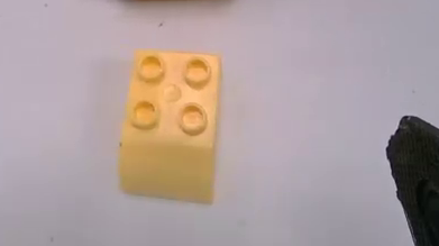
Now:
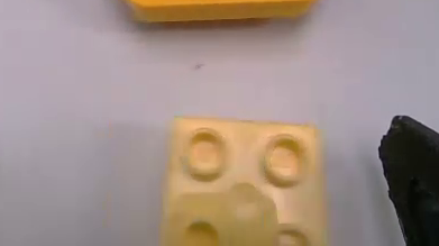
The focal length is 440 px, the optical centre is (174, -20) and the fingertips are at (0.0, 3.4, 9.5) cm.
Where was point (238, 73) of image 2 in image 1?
[185, 28]
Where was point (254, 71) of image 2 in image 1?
[196, 26]
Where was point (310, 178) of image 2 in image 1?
[211, 82]
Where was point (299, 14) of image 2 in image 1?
out of view
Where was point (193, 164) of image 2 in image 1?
[143, 73]
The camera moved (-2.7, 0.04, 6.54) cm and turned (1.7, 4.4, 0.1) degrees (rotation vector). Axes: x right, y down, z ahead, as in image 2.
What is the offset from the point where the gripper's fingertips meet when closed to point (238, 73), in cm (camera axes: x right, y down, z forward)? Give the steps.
Match in image 1: (185, 28)
Lens distortion: small
Without the rotation = (185, 28) rotated by (-1.7, -4.4, -0.1) degrees = (151, 41)
Parallax in x = 151 - 238 = -87 px
Pixels from centre = 151 - 174 = -23 px
Depth = (focal length · move right - pixels from centre · move ahead) / parallax = (440 · (-2.7) - (-23) · 6.54) / (-87) = (-1188 - (-150.42)) / (-87) = -1037.58 / (-87) = 11.9 cm
Right of the camera = (x - centre x) · depth / focal length = (238 - 174) · 11.9 / 440 = 1.7 cm
Down from the camera = (y - centre y) · depth / focal length = (73 - (-20)) · 11.9 / 440 = 2.5 cm
Offset = (right, down, depth) - fingertips = (1.7, 2.5, 11.9) - (0.0, 3.4, 9.5) = (1.7, -0.9, 2.4) cm
Would the fingertips close on that exact spot? no
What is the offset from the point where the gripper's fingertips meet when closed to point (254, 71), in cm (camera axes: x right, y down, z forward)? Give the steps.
Match in image 1: (196, 26)
Lens distortion: small
Without the rotation = (196, 26) rotated by (-1.7, -4.4, -0.1) degrees = (162, 39)
Parallax in x = 162 - 254 = -92 px
Pixels from centre = 162 - 174 = -12 px
Depth = (focal length · move right - pixels from centre · move ahead) / parallax = (440 · (-2.7) - (-12) · 6.54) / (-92) = (-1188 - (-78.48)) / (-92) = -1109.52 / (-92) = 12.1 cm
Right of the camera = (x - centre x) · depth / focal length = (254 - 174) · 12.1 / 440 = 2.2 cm
Down from the camera = (y - centre y) · depth / focal length = (71 - (-20)) · 12.1 / 440 = 2.5 cm
Offset = (right, down, depth) - fingertips = (2.2, 2.5, 12.1) - (0.0, 3.4, 9.5) = (2.2, -0.9, 2.6) cm
Would the fingertips close on that exact spot? no
